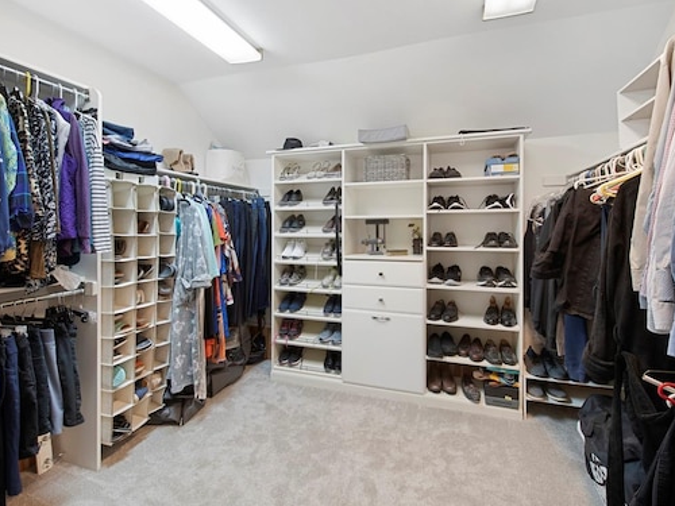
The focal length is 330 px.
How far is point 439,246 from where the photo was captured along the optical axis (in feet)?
8.35

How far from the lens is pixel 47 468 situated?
1727mm

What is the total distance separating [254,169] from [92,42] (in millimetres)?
1578

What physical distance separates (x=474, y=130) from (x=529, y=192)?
0.67m

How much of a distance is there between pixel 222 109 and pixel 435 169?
6.64 ft

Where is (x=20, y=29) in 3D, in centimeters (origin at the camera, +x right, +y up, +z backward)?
(-181, 129, -190)

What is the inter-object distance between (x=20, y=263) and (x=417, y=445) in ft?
7.07

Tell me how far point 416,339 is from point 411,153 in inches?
59.4

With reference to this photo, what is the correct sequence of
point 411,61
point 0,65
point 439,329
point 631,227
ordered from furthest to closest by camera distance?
point 439,329
point 411,61
point 0,65
point 631,227

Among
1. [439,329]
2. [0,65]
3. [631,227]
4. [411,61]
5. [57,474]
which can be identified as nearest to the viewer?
[631,227]

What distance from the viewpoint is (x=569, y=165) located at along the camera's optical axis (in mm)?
2547

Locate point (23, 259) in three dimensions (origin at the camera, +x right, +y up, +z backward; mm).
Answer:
(-1271, -25, -1373)

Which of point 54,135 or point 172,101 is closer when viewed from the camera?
point 54,135

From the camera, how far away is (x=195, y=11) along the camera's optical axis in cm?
182

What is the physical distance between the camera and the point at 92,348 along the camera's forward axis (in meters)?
1.75

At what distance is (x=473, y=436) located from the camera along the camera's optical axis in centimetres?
208

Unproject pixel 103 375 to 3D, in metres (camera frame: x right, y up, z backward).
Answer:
(-1.29, -0.67, -1.88)

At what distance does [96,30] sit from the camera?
2.11 m

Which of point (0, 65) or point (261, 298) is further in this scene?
point (261, 298)

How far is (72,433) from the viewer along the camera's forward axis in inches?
72.4

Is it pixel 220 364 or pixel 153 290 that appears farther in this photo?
pixel 220 364

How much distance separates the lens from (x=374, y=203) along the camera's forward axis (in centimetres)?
296

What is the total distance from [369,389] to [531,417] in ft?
3.66
